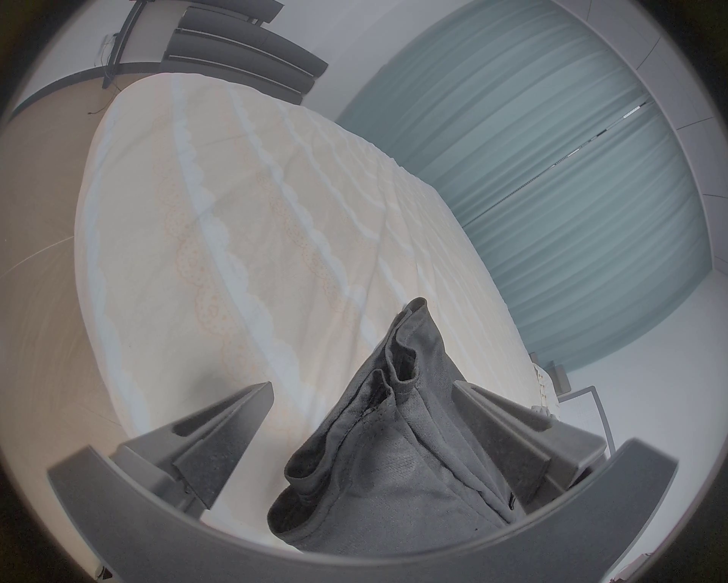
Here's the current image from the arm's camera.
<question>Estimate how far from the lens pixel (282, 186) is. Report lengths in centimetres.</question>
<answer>around 16 centimetres</answer>
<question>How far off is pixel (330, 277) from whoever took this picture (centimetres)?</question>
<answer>around 15 centimetres</answer>
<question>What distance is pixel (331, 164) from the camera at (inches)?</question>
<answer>around 9 inches</answer>
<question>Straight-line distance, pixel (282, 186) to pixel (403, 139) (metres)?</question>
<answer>around 1.73 metres</answer>
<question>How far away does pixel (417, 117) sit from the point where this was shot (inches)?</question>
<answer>around 49 inches</answer>
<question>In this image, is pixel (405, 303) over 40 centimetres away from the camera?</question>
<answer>no</answer>
